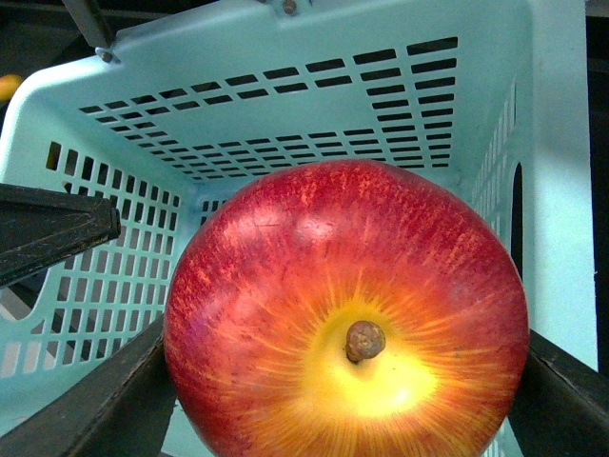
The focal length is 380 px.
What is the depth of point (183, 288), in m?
0.072
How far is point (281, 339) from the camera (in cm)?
6.5
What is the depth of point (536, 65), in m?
0.149
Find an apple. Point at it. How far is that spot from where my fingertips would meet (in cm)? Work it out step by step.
Where the fingertips would meet: pixel (334, 318), depth ≈ 10.0 cm
Apple: pixel (348, 296), depth ≈ 6.6 cm
Ahead = object depth - fingertip depth = 6.6 - 10.0 = -3.4 cm
Right of the fingertips ≈ 0.0 cm
Down from the fingertips ≈ -1.1 cm
Total distance = √(ahead² + right² + down²) = √((-3.4)² + 0.0² + (-1.1)²) = 3.6 cm
